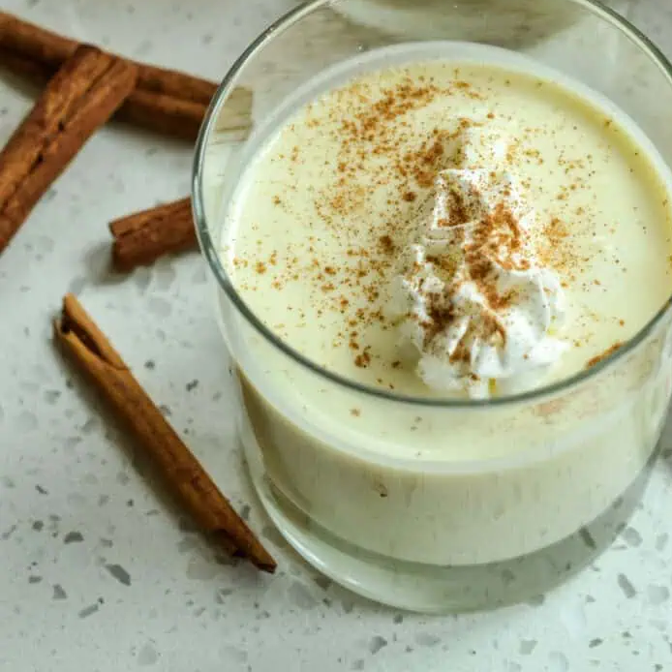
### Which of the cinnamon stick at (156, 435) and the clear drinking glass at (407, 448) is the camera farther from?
cinnamon stick

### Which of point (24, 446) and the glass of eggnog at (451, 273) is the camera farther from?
point (24, 446)

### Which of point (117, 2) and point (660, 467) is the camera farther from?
point (117, 2)

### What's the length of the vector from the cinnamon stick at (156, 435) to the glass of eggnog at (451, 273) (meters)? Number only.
0.084

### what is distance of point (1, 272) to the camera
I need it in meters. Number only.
0.489

